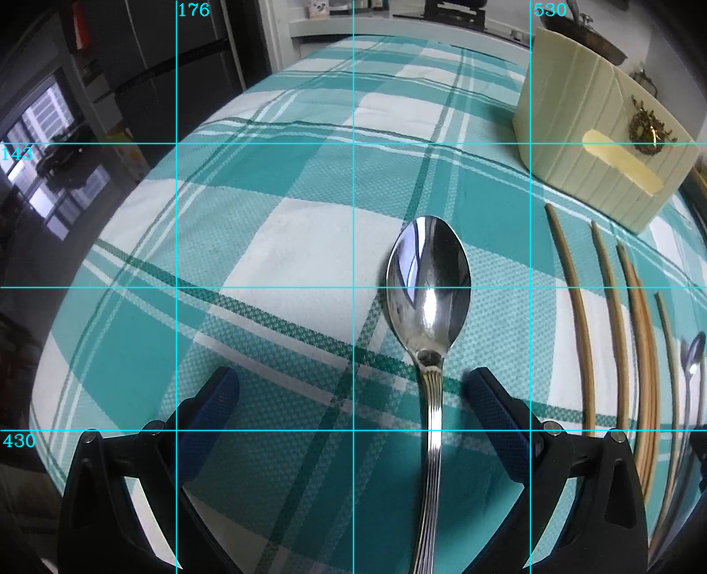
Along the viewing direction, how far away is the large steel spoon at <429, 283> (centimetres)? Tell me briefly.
Looks like 11.6 centimetres.
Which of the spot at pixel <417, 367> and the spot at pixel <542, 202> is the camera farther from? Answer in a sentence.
The more distant is the spot at pixel <542, 202>.
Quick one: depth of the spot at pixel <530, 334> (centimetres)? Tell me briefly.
Approximately 11.4 centimetres.
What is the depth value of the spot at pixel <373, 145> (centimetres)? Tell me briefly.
Close to 18.4 centimetres.
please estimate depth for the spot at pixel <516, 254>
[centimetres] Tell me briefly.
13.5 centimetres or so.
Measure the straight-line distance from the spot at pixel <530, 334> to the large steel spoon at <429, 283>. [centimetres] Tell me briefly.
~6.1 centimetres
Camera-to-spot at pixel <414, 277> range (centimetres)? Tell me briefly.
Roughly 11.7 centimetres from the viewpoint.
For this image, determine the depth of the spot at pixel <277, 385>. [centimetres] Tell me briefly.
Approximately 11.0 centimetres.
